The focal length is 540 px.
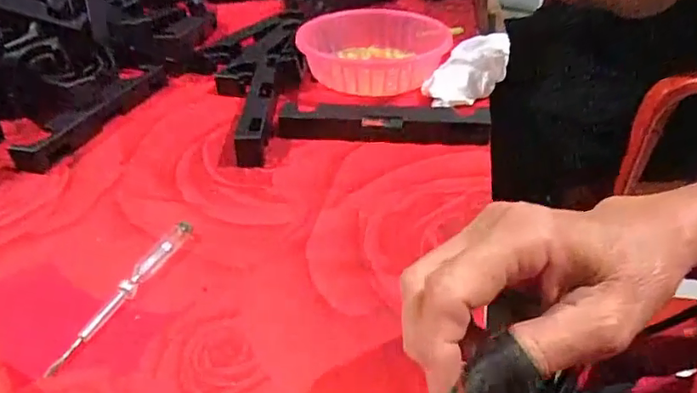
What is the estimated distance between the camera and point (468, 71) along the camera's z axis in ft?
1.821

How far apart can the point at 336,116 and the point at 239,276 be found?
19.7cm

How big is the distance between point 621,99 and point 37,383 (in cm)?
68.1

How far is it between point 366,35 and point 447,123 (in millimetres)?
254

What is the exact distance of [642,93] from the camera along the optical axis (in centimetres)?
68.0

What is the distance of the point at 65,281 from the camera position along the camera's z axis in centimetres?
36.8

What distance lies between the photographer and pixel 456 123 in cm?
49.3

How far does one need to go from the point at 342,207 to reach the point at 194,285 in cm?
12.5

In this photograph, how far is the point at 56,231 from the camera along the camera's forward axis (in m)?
0.407

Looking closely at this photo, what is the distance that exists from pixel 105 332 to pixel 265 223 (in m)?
0.136

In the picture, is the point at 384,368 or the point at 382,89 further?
the point at 382,89

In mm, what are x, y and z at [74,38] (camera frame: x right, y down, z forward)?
(-298, -172, 592)

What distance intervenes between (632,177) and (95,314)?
0.640m

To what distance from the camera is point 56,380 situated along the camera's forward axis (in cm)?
30.2

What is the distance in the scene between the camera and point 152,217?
42.5cm

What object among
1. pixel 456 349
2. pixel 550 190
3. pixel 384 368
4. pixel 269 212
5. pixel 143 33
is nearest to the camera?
pixel 456 349

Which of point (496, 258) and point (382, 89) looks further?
point (382, 89)

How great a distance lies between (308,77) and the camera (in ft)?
1.988

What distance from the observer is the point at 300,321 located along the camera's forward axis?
1.115ft

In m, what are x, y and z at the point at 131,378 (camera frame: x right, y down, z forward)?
(-0.121, 0.101, 0.303)

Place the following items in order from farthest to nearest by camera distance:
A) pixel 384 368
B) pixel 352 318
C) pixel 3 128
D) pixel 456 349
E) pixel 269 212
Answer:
1. pixel 3 128
2. pixel 269 212
3. pixel 352 318
4. pixel 384 368
5. pixel 456 349

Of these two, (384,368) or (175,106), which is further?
(175,106)

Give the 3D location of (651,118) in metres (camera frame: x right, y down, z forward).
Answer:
(0.364, -0.093, 0.654)
